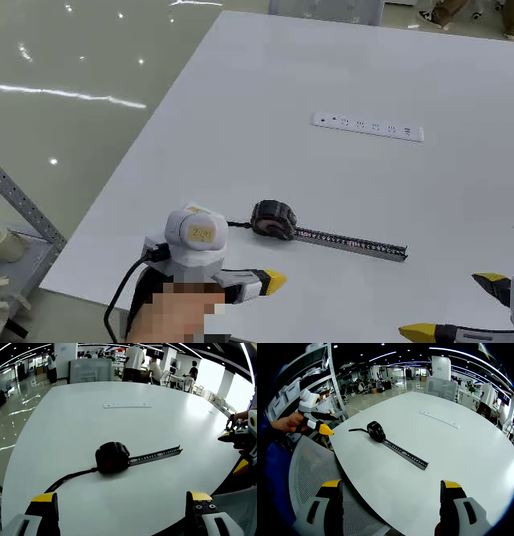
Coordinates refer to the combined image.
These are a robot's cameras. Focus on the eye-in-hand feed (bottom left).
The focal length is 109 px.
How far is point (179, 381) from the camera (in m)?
3.134
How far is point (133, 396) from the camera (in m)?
0.701
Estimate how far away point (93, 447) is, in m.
0.342
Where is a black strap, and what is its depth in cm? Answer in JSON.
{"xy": [68, 477], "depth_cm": 25.2}
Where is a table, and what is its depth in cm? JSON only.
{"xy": [138, 426], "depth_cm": 45.2}
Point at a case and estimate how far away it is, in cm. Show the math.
Position in the image: (113, 457)
Endpoints: (95, 460), (129, 454)
Apparent span = √((129 - 95)² + (460 - 454)²) = 35 px
Actual span ≈ 8.9 cm
Distance = focal length × actual span / apparent span = 109 × 8.9 / 35 = 27.7 cm
